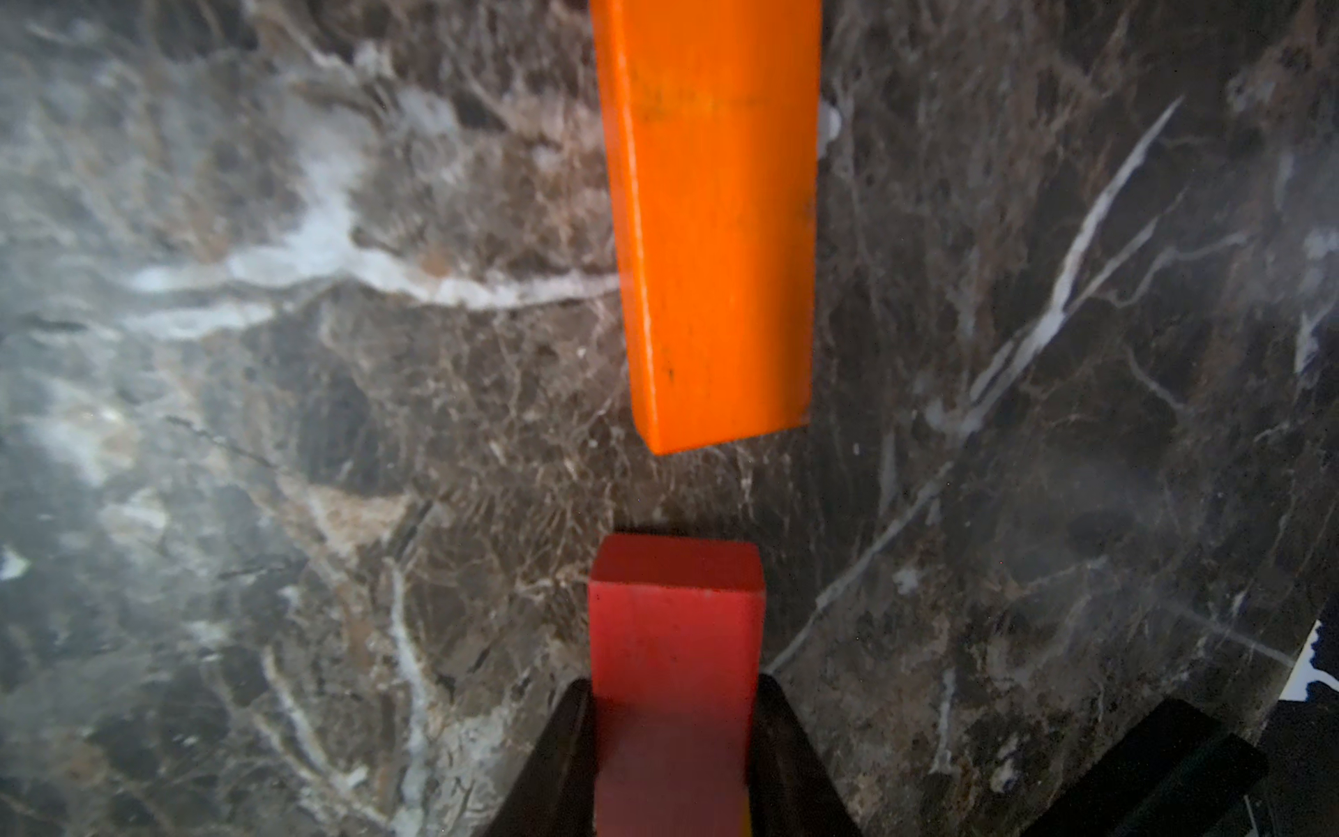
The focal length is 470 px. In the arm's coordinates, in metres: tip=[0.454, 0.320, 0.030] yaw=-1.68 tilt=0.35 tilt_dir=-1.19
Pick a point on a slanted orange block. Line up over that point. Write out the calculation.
Slanted orange block: pixel (708, 68)
Going straight down, the gripper lands at: (666, 697)
Offset right in the picture: about 0.003 m
Offset up in the picture: about 0.100 m
Picture right, in the arm's axes = (cos(yaw), sin(yaw)) = (cos(-1.68), sin(-1.68)) = (-0.109, -0.994)
Picture up, in the arm's axes = (-sin(yaw), cos(yaw)) = (0.994, -0.109)
Move = offset right * picture right + offset up * picture up = 0.003 * (-0.109, -0.994) + 0.100 * (0.994, -0.109) = (0.099, -0.014) m
Goal = tip + move = (0.454, 0.320) + (0.099, -0.014) = (0.553, 0.306) m
Distance to move = sqrt(0.099^2 + (-0.014)^2) = 0.100 m
Lined up to begin with (within 0.02 m)? 0.100 >= 0.02, so no
